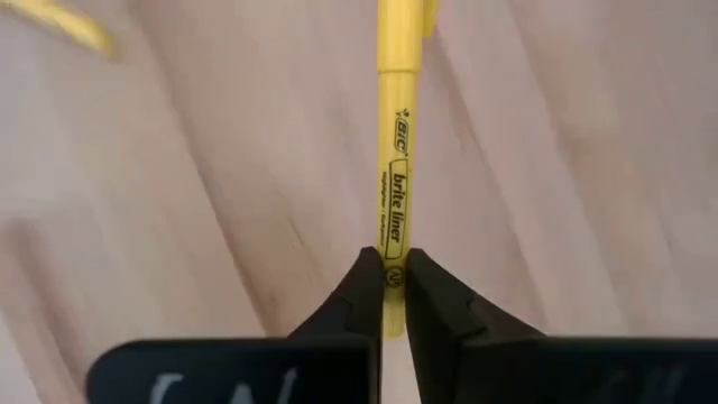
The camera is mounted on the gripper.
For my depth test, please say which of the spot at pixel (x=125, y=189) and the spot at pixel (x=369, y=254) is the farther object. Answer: spot at pixel (x=125, y=189)
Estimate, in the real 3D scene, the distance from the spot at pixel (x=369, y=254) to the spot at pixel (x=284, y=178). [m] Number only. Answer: 0.086
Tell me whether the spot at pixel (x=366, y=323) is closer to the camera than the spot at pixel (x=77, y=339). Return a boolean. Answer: True
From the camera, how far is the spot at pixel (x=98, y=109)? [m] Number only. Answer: 0.158
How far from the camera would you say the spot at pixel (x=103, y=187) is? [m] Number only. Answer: 0.158
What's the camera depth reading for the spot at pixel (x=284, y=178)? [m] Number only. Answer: 0.173
